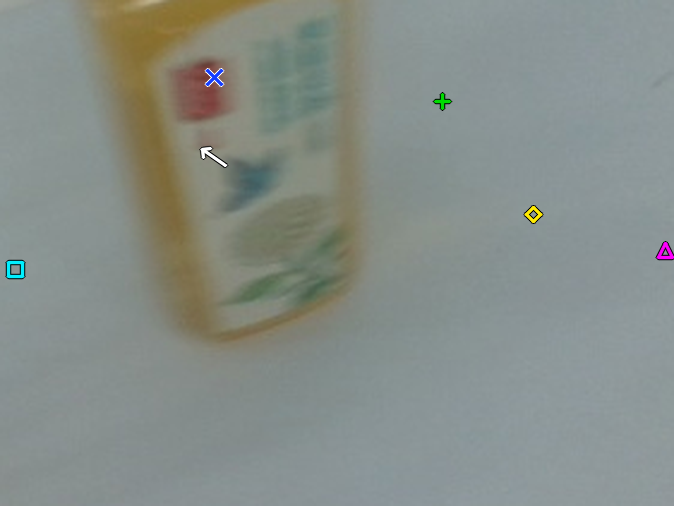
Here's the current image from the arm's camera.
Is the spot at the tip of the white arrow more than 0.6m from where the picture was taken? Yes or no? no
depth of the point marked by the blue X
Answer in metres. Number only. 0.233
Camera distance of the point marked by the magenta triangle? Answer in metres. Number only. 0.347
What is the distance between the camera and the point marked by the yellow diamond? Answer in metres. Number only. 0.359
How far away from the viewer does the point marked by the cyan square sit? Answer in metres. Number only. 0.362
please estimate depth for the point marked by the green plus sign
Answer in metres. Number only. 0.392
